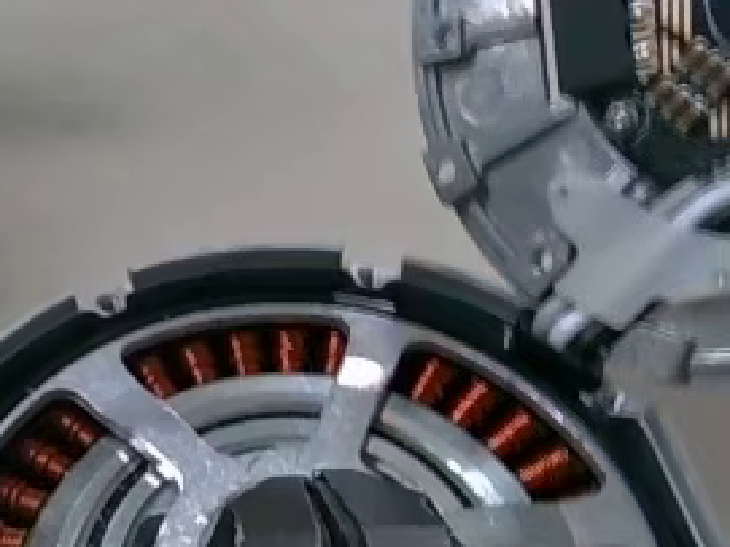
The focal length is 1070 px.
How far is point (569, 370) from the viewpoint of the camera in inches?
4.50

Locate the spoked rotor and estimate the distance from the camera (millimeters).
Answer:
(152, 518), 106 millimeters

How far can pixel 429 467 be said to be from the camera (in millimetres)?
115

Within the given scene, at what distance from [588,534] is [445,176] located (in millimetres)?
43

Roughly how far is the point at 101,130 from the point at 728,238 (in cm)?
10.9

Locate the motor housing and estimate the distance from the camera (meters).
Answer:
(278, 440), 0.115 meters

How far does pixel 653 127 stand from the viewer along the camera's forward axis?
118 mm

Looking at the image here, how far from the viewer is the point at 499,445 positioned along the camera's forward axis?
0.374 feet

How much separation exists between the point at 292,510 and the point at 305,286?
0.112 ft

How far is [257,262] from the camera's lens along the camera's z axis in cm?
11.9

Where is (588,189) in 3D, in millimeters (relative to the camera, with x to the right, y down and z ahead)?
(23, -9, 120)

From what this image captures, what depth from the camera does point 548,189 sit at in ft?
0.399

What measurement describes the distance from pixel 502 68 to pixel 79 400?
58mm

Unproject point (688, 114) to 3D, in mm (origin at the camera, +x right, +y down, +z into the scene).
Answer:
(32, -16, 116)

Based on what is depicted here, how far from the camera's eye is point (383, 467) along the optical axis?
11.4 cm

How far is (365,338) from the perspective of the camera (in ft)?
0.382
